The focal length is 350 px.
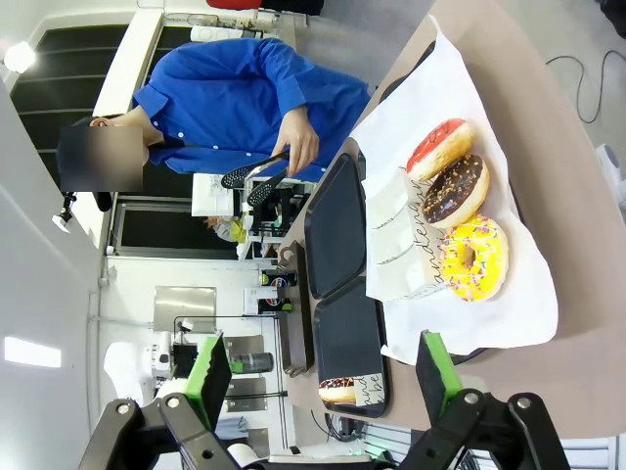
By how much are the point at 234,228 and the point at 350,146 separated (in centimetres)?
193.7

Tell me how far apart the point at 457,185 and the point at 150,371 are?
30.14 inches

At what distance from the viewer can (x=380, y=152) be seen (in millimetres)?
564

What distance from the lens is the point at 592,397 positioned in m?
0.222

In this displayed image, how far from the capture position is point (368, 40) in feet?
7.334

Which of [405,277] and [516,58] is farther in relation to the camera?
[405,277]

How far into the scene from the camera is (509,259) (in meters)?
0.314

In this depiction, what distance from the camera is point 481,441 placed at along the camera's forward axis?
8.5cm

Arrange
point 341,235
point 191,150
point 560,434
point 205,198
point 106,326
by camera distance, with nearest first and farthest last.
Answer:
point 560,434 → point 341,235 → point 191,150 → point 205,198 → point 106,326

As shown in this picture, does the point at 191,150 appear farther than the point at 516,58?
Yes

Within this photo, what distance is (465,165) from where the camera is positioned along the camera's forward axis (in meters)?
0.341

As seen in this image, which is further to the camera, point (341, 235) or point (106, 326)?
point (106, 326)

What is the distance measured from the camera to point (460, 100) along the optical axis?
363 millimetres

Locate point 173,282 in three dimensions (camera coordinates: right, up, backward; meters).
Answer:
(-1.262, -0.364, -3.013)

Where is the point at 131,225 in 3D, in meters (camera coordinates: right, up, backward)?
(-1.886, 0.169, -3.340)

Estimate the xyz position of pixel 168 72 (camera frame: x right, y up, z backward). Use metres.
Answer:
(-0.370, 0.431, -0.782)

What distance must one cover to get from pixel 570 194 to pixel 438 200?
14.1 centimetres

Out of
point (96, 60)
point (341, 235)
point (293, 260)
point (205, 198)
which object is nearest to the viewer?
point (341, 235)

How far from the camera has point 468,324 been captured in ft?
1.220

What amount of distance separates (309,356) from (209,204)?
5.320 feet

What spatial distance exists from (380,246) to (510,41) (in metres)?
0.321

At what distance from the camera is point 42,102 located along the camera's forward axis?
283.8 cm

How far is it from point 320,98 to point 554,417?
781mm
